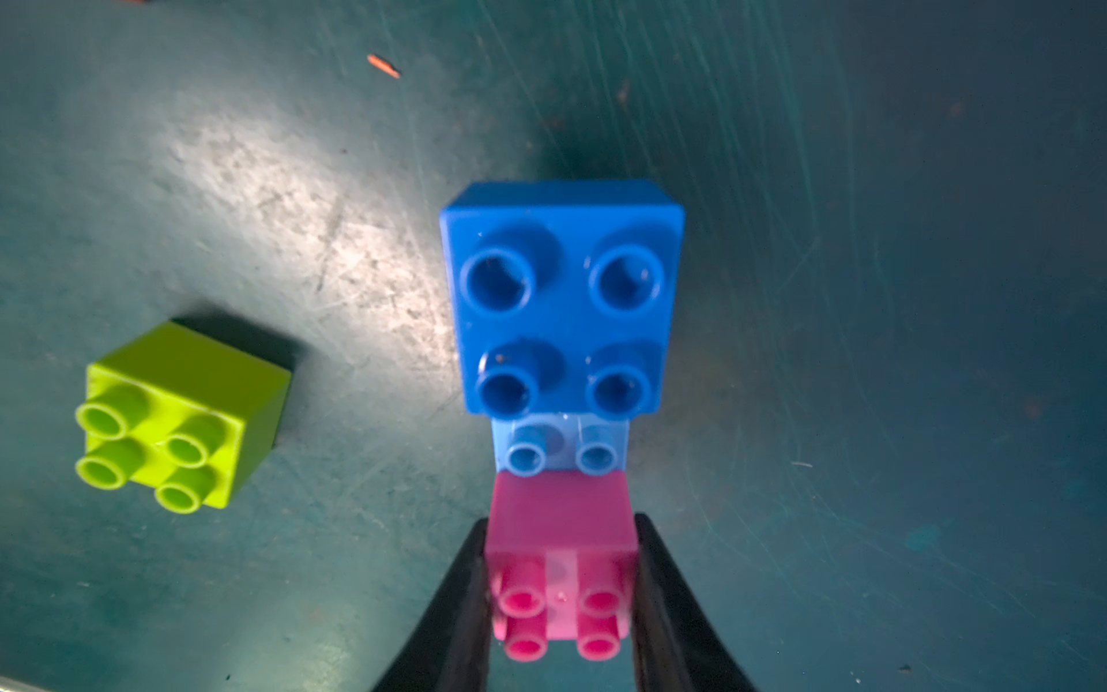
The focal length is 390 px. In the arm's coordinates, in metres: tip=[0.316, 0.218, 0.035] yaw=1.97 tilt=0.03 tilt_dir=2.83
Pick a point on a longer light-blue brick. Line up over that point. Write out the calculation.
Longer light-blue brick: at (560, 445)
Going straight down, the gripper lands at: (570, 561)
Gap right in the image: about -0.002 m
Gap up in the image: about 0.030 m
Image right, in the arm's axes = (cos(yaw), sin(yaw)) = (cos(1.97), sin(1.97)) = (-0.389, 0.921)
Image up, in the arm's axes = (-sin(yaw), cos(yaw)) = (-0.921, -0.389)
Move = gap right * image right + gap up * image up = -0.002 * (-0.389, 0.921) + 0.030 * (-0.921, -0.389) = (-0.027, -0.014) m
Goal = tip + move = (0.316, 0.218) + (-0.027, -0.014) = (0.289, 0.204) m
Distance to move = sqrt((-0.027)^2 + (-0.014)^2) = 0.030 m
Lined up already (within 0.02 m)? 0.030 >= 0.02, so no
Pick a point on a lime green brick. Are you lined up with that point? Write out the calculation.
Lime green brick: at (180, 413)
Going straight down, the gripper lands at: (570, 561)
Gap right in the image: about -0.089 m
Gap up in the image: about 0.034 m
Image right, in the arm's axes = (cos(yaw), sin(yaw)) = (cos(1.97), sin(1.97)) = (-0.389, 0.921)
Image up, in the arm's axes = (-sin(yaw), cos(yaw)) = (-0.921, -0.389)
Move = gap right * image right + gap up * image up = -0.089 * (-0.389, 0.921) + 0.034 * (-0.921, -0.389) = (0.003, -0.095) m
Goal = tip + move = (0.316, 0.218) + (0.003, -0.095) = (0.319, 0.123) m
Distance to move = sqrt(0.003^2 + (-0.095)^2) = 0.095 m
Lined up (within 0.02 m)? 0.095 >= 0.02, so no
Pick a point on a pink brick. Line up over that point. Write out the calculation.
Pink brick: at (560, 514)
Going straight down, the gripper lands at: (570, 561)
Gap right in the image: about -0.003 m
Gap up in the image: about 0.022 m
Image right, in the arm's axes = (cos(yaw), sin(yaw)) = (cos(1.97), sin(1.97)) = (-0.389, 0.921)
Image up, in the arm's axes = (-sin(yaw), cos(yaw)) = (-0.921, -0.389)
Move = gap right * image right + gap up * image up = -0.003 * (-0.389, 0.921) + 0.022 * (-0.921, -0.389) = (-0.019, -0.011) m
Goal = tip + move = (0.316, 0.218) + (-0.019, -0.011) = (0.297, 0.207) m
Distance to move = sqrt((-0.019)^2 + (-0.011)^2) = 0.022 m
Lined up already (within 0.02 m)? 0.022 >= 0.02, so no
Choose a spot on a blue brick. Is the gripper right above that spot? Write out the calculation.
Blue brick: at (563, 301)
Going straight down, the gripper lands at: (570, 561)
Gap right in the image: about -0.003 m
Gap up in the image: about 0.065 m
Image right, in the arm's axes = (cos(yaw), sin(yaw)) = (cos(1.97), sin(1.97)) = (-0.389, 0.921)
Image up, in the arm's axes = (-sin(yaw), cos(yaw)) = (-0.921, -0.389)
Move = gap right * image right + gap up * image up = -0.003 * (-0.389, 0.921) + 0.065 * (-0.921, -0.389) = (-0.059, -0.028) m
Goal = tip + move = (0.316, 0.218) + (-0.059, -0.028) = (0.257, 0.190) m
Distance to move = sqrt((-0.059)^2 + (-0.028)^2) = 0.065 m
Lined up (within 0.02 m)? 0.065 >= 0.02, so no
